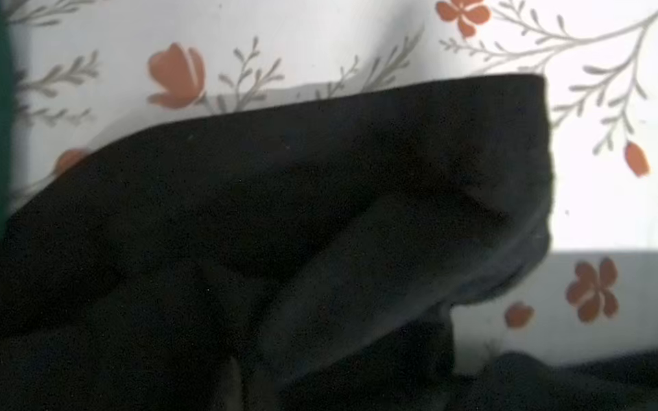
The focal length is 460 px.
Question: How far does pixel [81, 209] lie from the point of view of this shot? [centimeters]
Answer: 10.5 centimeters.

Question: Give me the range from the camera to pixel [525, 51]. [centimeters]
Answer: 13.7 centimeters.

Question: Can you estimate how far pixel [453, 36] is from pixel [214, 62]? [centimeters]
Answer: 6.6 centimeters.

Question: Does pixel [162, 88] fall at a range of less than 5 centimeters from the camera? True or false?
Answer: False.

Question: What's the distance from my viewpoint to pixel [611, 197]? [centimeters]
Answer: 14.9 centimeters.

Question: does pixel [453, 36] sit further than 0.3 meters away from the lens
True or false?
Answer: False.

